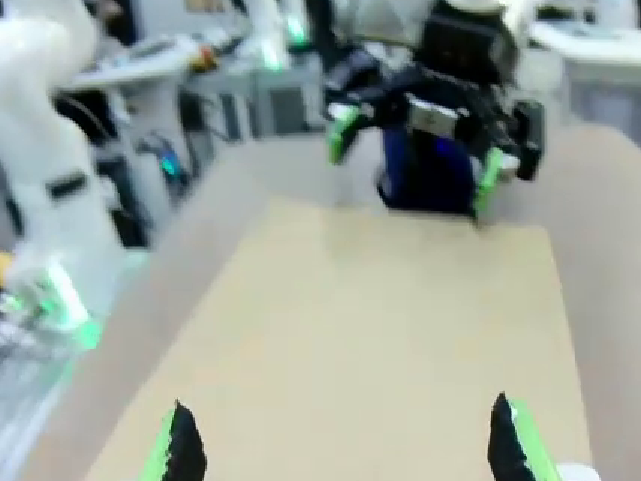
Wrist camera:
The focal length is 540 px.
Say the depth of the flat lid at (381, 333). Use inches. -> 9.6 in
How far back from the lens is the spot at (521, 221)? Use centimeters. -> 52.0 cm
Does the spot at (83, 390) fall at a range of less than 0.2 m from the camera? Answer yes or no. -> No
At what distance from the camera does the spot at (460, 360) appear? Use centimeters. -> 22.7 cm
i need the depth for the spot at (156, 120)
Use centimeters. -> 227.1 cm
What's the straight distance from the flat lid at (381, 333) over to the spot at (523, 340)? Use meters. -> 0.067 m
